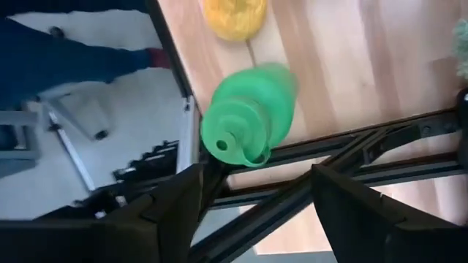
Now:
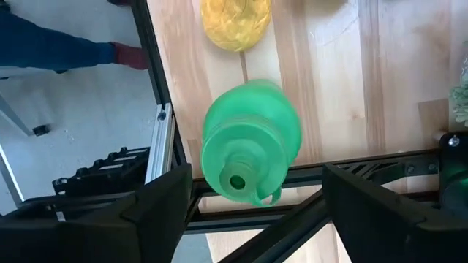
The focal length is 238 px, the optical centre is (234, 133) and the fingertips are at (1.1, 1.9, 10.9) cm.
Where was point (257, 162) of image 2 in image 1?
[241, 131]
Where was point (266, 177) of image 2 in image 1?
[252, 143]
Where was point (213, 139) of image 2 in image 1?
[209, 118]
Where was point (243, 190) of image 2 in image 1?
[226, 151]
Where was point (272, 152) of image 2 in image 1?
[253, 122]
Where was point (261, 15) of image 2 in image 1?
[255, 5]
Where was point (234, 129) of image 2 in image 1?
[223, 108]
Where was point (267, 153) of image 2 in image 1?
[249, 124]
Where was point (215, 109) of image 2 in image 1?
[217, 95]
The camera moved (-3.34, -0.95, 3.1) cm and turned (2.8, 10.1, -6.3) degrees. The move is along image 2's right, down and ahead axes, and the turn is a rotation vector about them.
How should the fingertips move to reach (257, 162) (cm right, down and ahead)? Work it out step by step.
Same point in image 1: (241, 131)
Lens distortion: small
Corrected for the turn = (241, 131) rotated by (-2.8, -10.1, 6.3) degrees = (198, 141)
Shift in x = 198 - 257 = -59 px
Pixels from centre = 198 - 234 = -36 px
Depth = (focal length * move right - pixels from centre * move ahead) / shift = (238 * (-3.34) - (-36) * 3.1) / (-59) = (-794.92 - (-111.6)) / (-59) = -683.32 / (-59) = 11.6 cm
Right of the camera = (x - centre x) * depth / focal length = (257 - 234) * 11.6 / 238 = 1.1 cm
Down from the camera = (y - centre y) * depth / focal length = (162 - 133) * 11.6 / 238 = 1.4 cm
From the fingertips = (right, down, depth) - fingertips = (1.1, 1.4, 11.6) - (1.1, 1.9, 10.9) = (0.0, -0.5, 0.7) cm
If I closed now, would that point be between the fingertips? maybe
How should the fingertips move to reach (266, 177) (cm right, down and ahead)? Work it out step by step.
Same point in image 1: (252, 143)
Lens distortion: small
Corrected for the turn = (252, 143) rotated by (-2.8, -10.1, 6.3) degrees = (208, 154)
Shift in x = 208 - 266 = -58 px
Pixels from centre = 208 - 234 = -26 px
Depth = (focal length * move right - pixels from centre * move ahead) / shift = (238 * (-3.34) - (-26) * 3.1) / (-58) = (-794.92 - (-80.6)) / (-58) = -714.32 / (-58) = 12.3 cm
Right of the camera = (x - centre x) * depth / focal length = (266 - 234) * 12.3 / 238 = 1.7 cm
Down from the camera = (y - centre y) * depth / focal length = (177 - 133) * 12.3 / 238 = 2.3 cm
From the fingertips = (right, down, depth) - fingertips = (1.7, 2.3, 12.3) - (1.1, 1.9, 10.9) = (0.6, 0.4, 1.4) cm
If I closed now, would that point be between the fingertips? maybe
